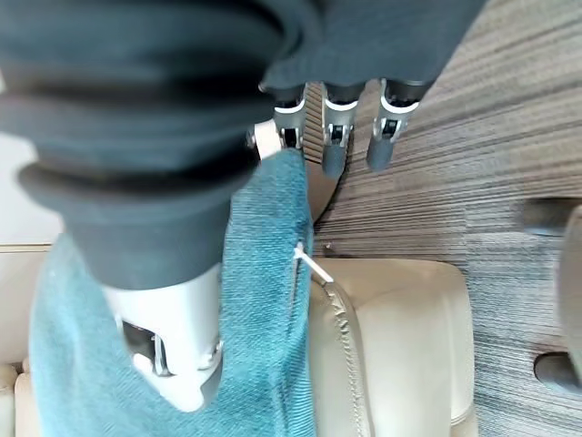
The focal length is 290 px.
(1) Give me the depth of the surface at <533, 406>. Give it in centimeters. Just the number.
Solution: 47.9
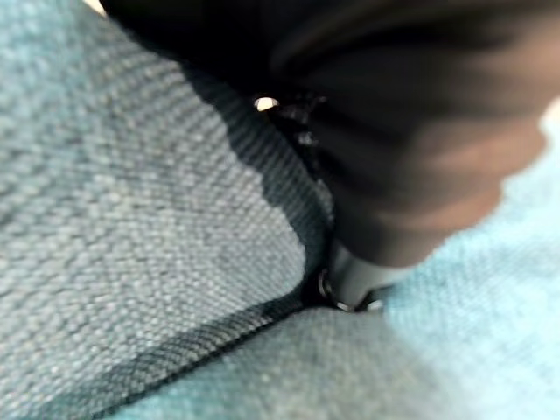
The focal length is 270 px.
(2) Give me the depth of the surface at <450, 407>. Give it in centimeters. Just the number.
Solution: 7.3
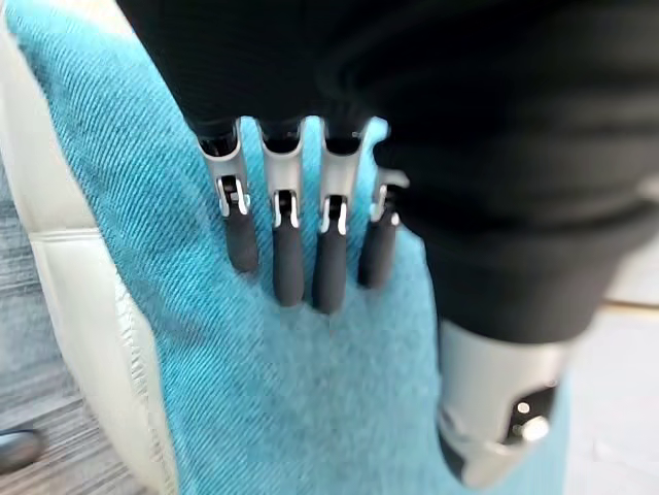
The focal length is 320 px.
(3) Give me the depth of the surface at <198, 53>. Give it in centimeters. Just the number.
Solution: 6.5
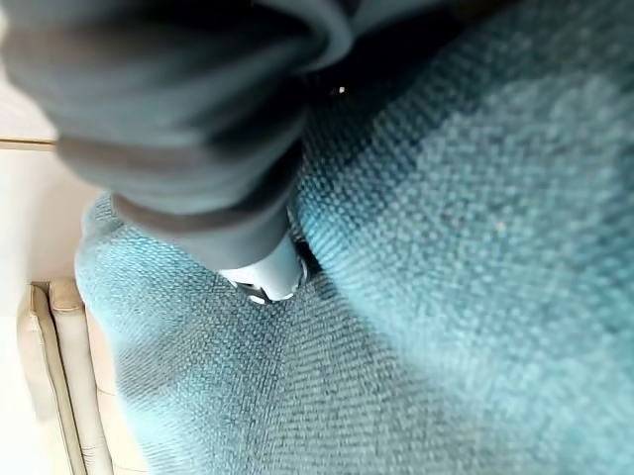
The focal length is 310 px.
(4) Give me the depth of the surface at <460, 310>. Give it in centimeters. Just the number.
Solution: 7.3
